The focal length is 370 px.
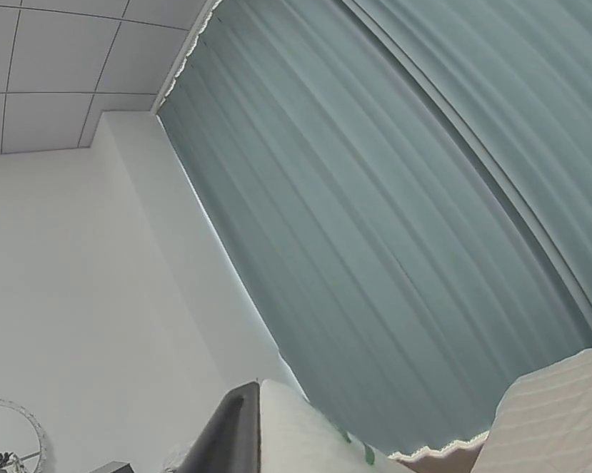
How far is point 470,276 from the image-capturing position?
1.514 meters

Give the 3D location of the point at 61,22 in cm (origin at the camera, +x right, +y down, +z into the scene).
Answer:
(-128.0, -116.6, 157.7)

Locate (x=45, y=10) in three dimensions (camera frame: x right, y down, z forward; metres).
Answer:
(-1.309, -1.176, 1.450)

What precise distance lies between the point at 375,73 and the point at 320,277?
107.5cm

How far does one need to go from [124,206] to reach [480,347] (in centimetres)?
224.4

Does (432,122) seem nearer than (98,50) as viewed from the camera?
Yes

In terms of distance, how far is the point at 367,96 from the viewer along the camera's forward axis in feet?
5.307

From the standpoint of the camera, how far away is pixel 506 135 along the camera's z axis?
1286mm

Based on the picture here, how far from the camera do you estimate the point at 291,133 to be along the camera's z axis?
1.939 m

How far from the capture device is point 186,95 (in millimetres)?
2443

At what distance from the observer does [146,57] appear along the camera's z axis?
7.185 feet

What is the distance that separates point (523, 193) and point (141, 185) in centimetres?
214.5

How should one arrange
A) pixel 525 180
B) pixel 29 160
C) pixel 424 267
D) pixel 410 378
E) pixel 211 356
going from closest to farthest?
pixel 525 180 → pixel 424 267 → pixel 410 378 → pixel 211 356 → pixel 29 160

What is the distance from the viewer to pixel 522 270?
1.363m

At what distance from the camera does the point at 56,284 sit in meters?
1.973

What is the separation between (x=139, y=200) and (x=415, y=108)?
1.725 m

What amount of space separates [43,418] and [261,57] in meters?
2.324

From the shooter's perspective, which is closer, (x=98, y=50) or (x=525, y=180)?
(x=525, y=180)

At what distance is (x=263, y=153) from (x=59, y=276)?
1.473 m

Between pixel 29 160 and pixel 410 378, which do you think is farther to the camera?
pixel 29 160

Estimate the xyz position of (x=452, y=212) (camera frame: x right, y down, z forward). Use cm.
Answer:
(65.7, -9.2, 150.4)

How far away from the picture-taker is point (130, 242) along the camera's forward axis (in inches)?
92.94

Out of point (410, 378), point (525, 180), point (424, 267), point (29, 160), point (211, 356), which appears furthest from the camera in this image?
point (29, 160)
